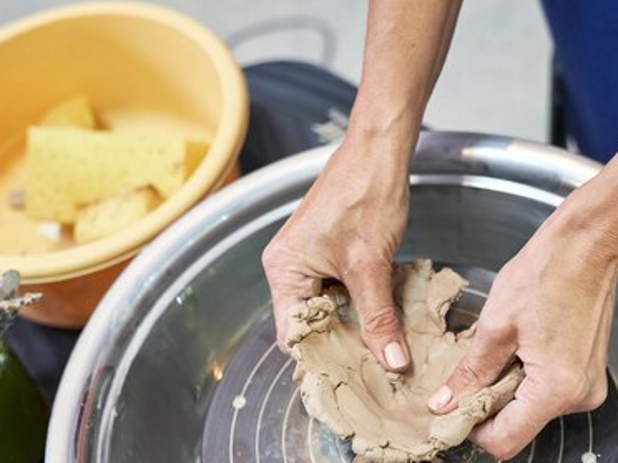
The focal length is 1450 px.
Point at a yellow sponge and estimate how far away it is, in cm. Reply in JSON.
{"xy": [95, 168], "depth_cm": 103.8}
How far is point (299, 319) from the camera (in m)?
0.801
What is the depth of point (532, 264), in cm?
76.4
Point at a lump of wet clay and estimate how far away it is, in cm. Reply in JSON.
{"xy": [381, 390], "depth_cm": 82.1}
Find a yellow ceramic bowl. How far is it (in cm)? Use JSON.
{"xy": [15, 95], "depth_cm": 110.0}
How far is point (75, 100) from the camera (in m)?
1.099
